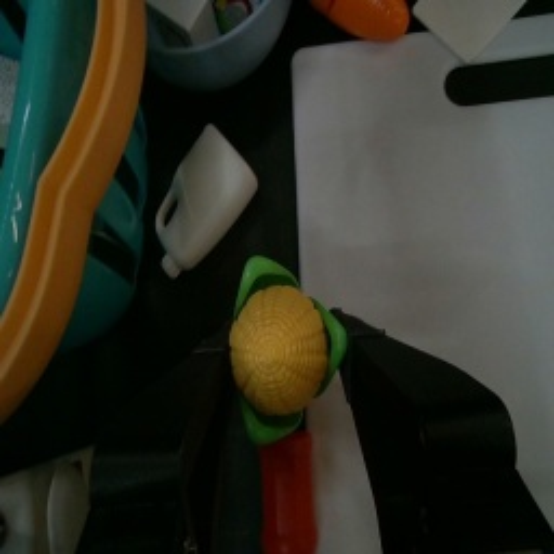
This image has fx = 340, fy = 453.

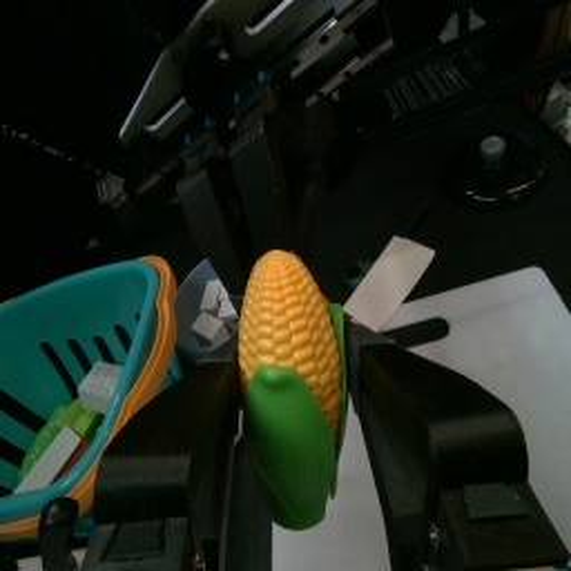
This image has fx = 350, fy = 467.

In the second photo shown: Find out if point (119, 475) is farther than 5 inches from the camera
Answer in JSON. {"estimate": false}
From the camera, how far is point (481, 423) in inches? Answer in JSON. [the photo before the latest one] {"estimate_in": 2.9}
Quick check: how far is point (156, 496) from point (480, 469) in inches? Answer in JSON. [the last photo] {"estimate_in": 2.6}
